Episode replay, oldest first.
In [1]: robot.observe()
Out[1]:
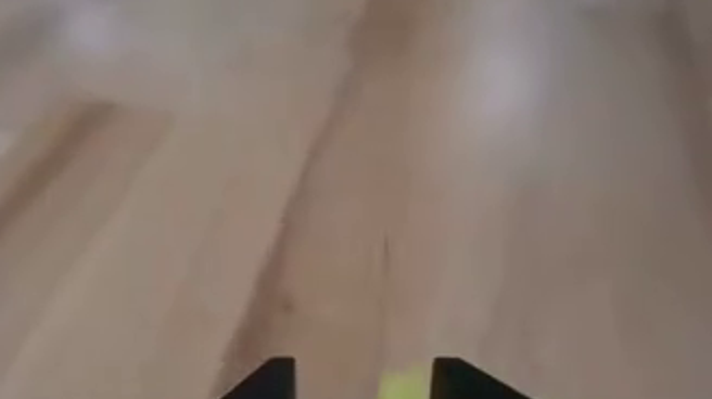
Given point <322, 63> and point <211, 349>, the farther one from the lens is point <322, 63>.
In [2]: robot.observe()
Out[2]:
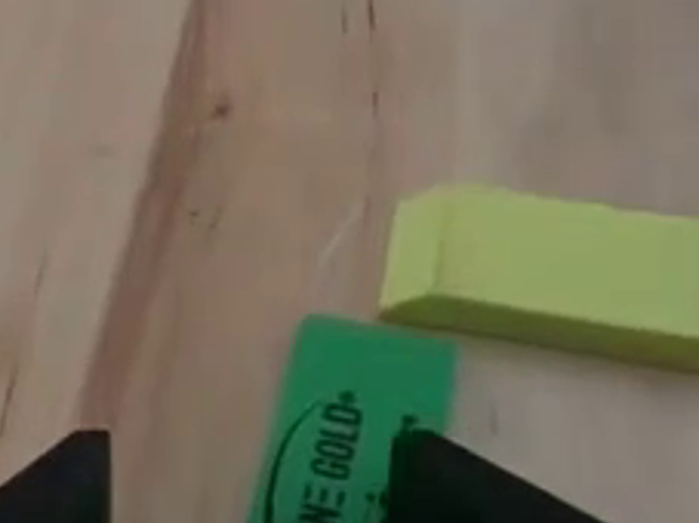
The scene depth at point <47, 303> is 13.7 centimetres.
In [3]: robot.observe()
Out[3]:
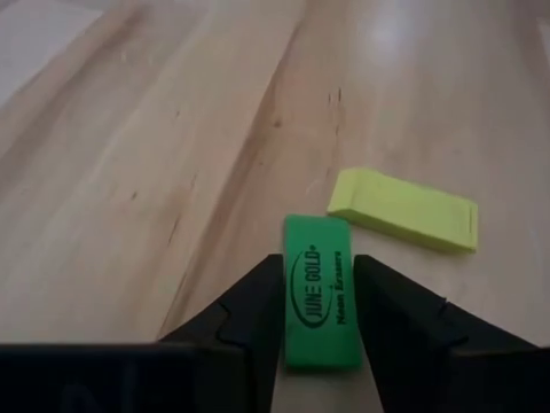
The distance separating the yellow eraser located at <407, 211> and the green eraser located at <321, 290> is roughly 4.4 centimetres.
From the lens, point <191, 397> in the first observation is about 15.6 centimetres away.
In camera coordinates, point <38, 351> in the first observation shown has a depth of 16.1 centimetres.
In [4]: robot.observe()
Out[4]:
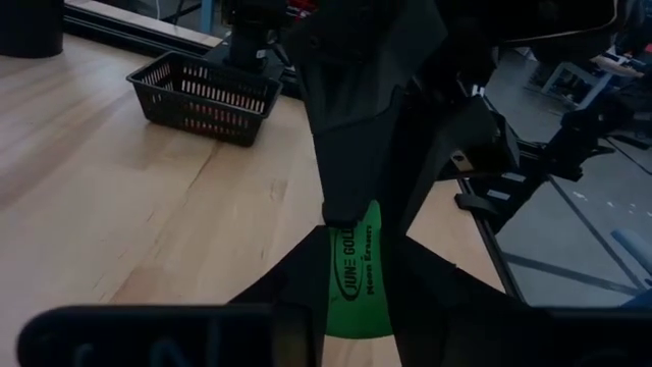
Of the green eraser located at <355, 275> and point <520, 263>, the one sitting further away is point <520, 263>.
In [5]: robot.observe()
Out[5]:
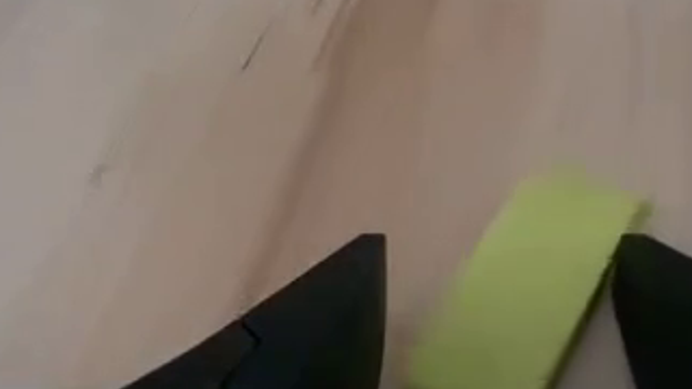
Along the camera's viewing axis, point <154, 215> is 13.6 centimetres out.
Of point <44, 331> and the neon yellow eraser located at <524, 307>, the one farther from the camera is point <44, 331>.
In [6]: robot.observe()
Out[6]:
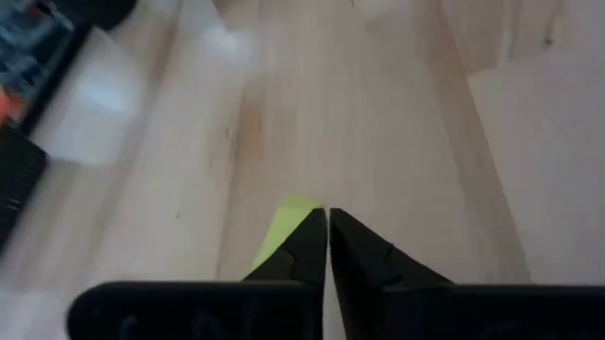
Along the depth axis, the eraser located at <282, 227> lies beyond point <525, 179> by 4.3 centimetres.
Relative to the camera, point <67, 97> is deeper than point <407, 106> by 27.5 centimetres.
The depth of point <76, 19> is 52.9 centimetres.
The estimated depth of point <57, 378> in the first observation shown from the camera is 15.6 centimetres.
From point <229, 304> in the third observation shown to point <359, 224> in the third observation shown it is 6.9 centimetres.
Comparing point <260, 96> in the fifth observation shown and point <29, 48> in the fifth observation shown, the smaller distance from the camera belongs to point <260, 96> in the fifth observation shown.
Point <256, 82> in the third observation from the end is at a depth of 45.7 centimetres.
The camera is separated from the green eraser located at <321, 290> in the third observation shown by 10.6 centimetres.
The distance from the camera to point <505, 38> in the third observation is 21.1 centimetres.
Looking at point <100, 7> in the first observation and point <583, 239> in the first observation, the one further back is point <100, 7> in the first observation.
